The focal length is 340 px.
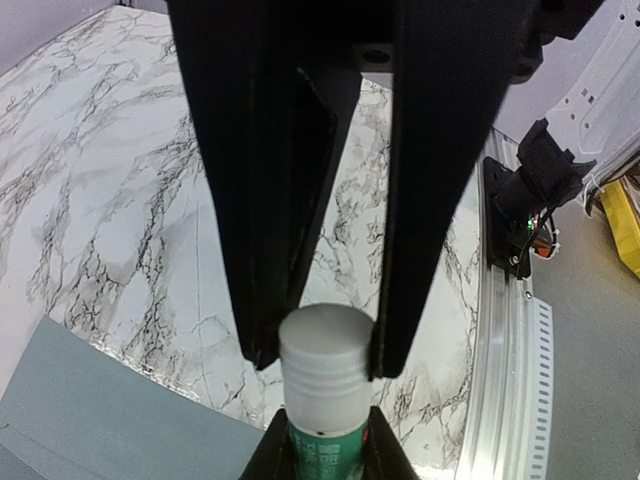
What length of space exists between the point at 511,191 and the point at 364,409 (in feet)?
1.304

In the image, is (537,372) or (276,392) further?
(537,372)

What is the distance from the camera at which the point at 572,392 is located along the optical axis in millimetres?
309

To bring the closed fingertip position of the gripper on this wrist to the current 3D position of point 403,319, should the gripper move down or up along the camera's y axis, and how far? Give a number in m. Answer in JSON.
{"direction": "up", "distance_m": 0.042}

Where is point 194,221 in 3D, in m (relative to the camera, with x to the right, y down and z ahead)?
(-0.115, -0.022, 0.279)

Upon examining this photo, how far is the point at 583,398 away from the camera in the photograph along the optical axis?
309 millimetres

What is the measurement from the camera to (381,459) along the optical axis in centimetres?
6.6

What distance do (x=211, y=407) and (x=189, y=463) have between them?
4.5 centimetres

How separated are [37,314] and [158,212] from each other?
0.456ft

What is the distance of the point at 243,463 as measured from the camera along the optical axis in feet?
0.645

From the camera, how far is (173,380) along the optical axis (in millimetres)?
212

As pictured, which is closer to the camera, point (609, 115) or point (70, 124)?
point (609, 115)

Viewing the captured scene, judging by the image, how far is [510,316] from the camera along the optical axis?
33.3 cm

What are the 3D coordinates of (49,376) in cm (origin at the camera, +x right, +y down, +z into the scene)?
(-20.4, 9.6, 17.9)

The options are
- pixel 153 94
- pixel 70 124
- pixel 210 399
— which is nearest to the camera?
pixel 210 399

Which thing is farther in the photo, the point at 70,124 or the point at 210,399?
the point at 70,124

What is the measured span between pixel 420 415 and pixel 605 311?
39.4cm

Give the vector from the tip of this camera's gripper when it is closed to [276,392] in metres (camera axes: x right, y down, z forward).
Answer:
(-0.037, 0.053, 0.137)

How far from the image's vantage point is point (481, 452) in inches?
9.68

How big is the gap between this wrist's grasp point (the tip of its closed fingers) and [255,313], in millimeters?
56

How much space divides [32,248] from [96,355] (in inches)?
4.64

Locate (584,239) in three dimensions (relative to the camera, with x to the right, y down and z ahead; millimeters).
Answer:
(449, -13, 471)

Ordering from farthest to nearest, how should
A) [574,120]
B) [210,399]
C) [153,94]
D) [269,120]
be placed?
[153,94]
[574,120]
[210,399]
[269,120]

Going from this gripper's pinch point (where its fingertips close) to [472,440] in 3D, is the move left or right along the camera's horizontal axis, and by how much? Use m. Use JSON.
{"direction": "right", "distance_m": 0.131}

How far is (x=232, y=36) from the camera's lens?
0.037 metres

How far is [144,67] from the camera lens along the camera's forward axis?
36.3 centimetres

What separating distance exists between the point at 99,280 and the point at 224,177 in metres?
0.249
